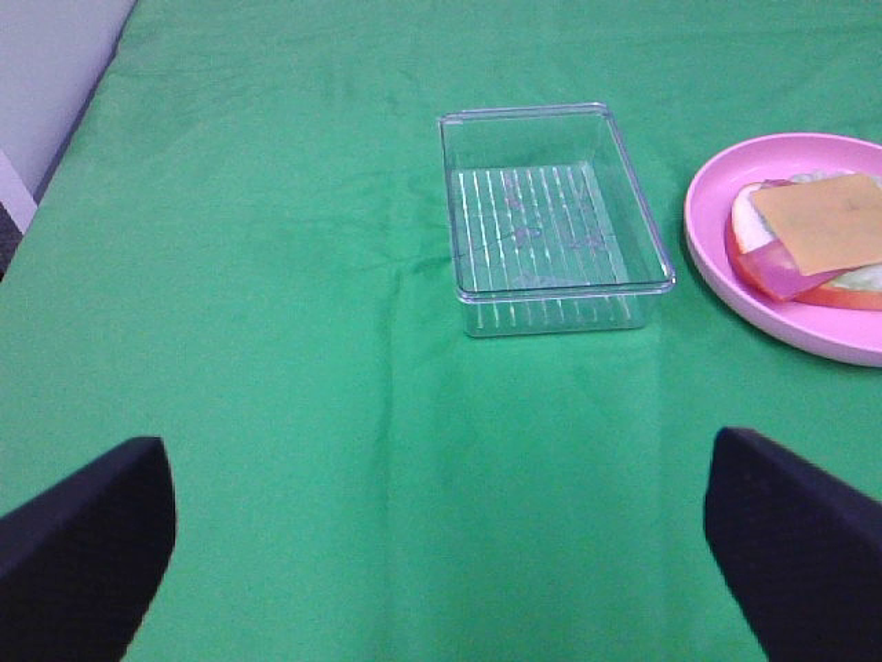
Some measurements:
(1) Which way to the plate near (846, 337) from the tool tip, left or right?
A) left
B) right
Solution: B) right
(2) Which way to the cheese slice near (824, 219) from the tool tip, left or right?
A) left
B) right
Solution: B) right
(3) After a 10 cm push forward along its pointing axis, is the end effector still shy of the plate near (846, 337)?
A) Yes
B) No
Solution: A) Yes
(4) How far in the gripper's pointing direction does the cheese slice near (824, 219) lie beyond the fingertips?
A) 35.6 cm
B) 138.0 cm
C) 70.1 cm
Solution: A) 35.6 cm
